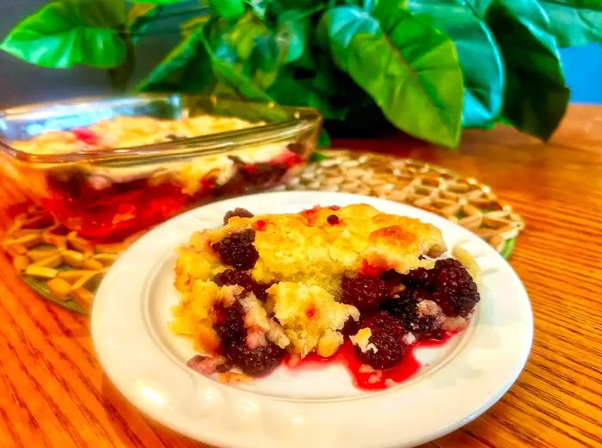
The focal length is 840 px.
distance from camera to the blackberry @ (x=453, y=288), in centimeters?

Roughly 35 cm from the viewpoint.

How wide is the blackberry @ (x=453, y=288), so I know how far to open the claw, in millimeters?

Approximately 18 mm.

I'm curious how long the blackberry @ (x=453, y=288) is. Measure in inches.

Roughly 1 in.

